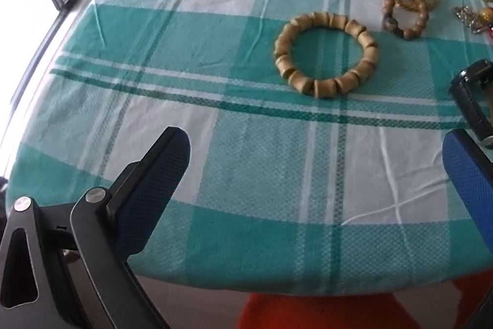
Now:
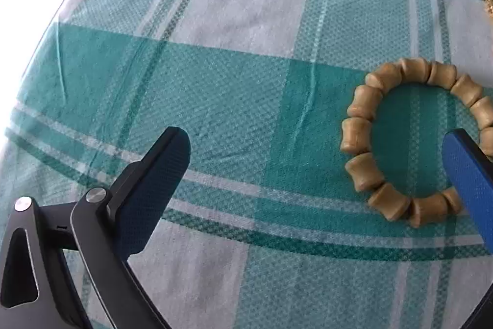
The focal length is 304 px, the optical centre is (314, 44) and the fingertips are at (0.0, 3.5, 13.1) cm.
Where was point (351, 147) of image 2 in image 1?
[277, 52]
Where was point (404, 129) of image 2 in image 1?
[313, 49]
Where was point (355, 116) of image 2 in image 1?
[281, 37]
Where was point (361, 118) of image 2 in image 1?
[285, 38]
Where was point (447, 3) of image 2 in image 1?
out of view
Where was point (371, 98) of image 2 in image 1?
[291, 30]
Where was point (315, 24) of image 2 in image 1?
out of view
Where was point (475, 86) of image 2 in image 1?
[358, 25]
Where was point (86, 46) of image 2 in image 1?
[119, 16]
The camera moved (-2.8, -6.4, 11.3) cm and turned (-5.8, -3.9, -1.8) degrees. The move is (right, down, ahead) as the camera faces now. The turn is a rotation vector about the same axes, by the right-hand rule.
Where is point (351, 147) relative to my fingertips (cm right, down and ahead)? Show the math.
In image 1: (277, 52)
Lens distortion: small
Corrected for the turn = (277, 52) rotated by (5.8, 3.9, 1.8) degrees = (298, 20)
Disparity in y = 20 - 147 = -127 px
Pixels from centre = 20 - 44 = -24 px
Depth = (focal length * move down - pixels from centre * move ahead) / disparity = (304 * (-6.4) - (-24) * 11.3) / (-127) = (-1945.6 - (-271.2)) / (-127) = -1674.4 / (-127) = 13.2 cm
Right of the camera ≈ 1.7 cm
Down from the camera ≈ 4.7 cm
From the fingertips = (right, down, depth) - fingertips = (1.7, 4.7, 13.2) - (0.0, 3.5, 13.1) = (1.7, 1.2, 0.1) cm
Is that point where the fingertips would close? maybe
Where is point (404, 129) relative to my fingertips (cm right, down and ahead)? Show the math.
In image 1: (313, 49)
Lens distortion: small
Corrected for the turn = (313, 49) rotated by (5.8, 3.9, 1.8) degrees = (334, 18)
Disparity in y = 18 - 129 = -111 px
Pixels from centre = 18 - 44 = -26 px
Depth = (focal length * move down - pixels from centre * move ahead) / disparity = (304 * (-6.4) - (-26) * 11.3) / (-111) = (-1945.6 - (-293.8)) / (-111) = -1651.8 / (-111) = 14.9 cm
Right of the camera ≈ 4.7 cm
Down from the camera ≈ 4.5 cm
From the fingertips = (right, down, depth) - fingertips = (4.7, 4.5, 14.9) - (0.0, 3.5, 13.1) = (4.7, 1.0, 1.8) cm
Is that point where the fingertips would close? no
